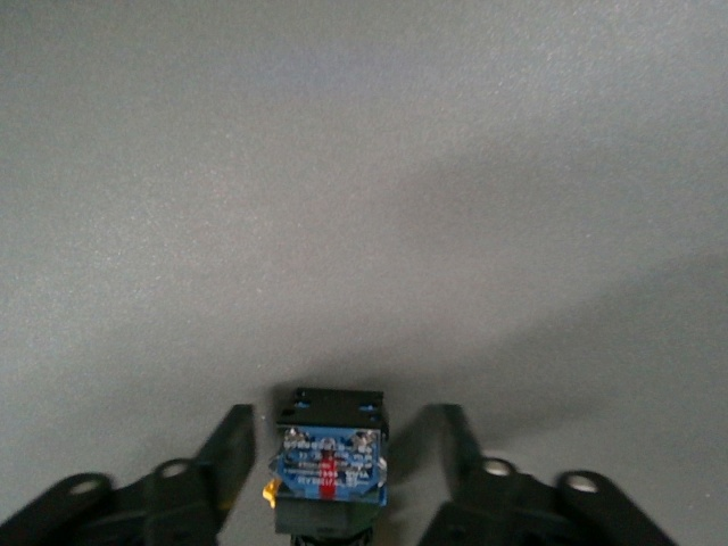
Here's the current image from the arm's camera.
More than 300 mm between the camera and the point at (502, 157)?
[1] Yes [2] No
2

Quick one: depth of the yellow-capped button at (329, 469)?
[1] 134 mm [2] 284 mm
1

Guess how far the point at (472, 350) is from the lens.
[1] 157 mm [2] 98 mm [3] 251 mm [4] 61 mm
1

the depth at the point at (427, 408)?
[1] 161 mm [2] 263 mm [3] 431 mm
1

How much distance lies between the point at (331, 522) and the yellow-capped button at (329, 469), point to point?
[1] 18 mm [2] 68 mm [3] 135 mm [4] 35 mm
1

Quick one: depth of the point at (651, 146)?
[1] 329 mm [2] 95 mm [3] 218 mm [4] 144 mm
4

